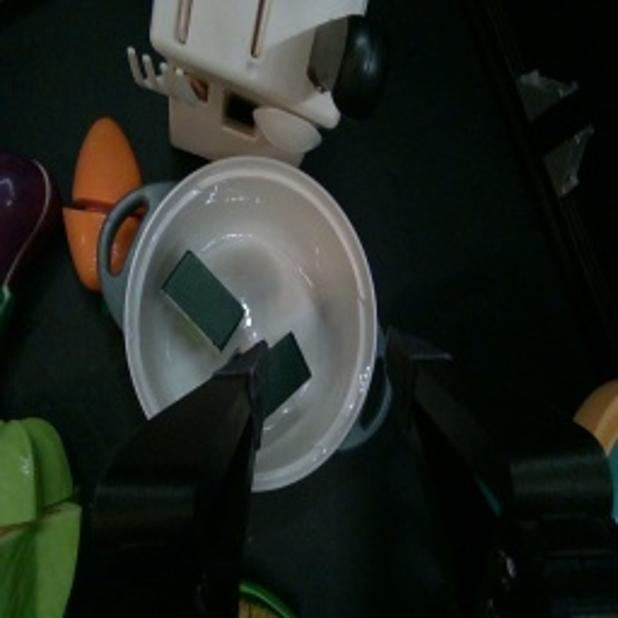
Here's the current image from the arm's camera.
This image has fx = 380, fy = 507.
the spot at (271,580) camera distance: 9 in
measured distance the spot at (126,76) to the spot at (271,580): 11 in
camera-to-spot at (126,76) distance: 10 in
